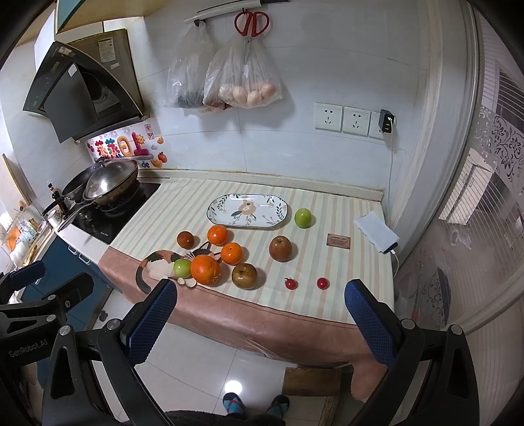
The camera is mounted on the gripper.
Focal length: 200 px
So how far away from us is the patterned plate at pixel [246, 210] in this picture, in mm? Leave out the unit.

703

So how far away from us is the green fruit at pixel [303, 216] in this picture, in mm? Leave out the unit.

604

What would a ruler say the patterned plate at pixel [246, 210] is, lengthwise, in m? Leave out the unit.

0.277

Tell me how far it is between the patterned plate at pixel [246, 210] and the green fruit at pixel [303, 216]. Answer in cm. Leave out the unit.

20.5

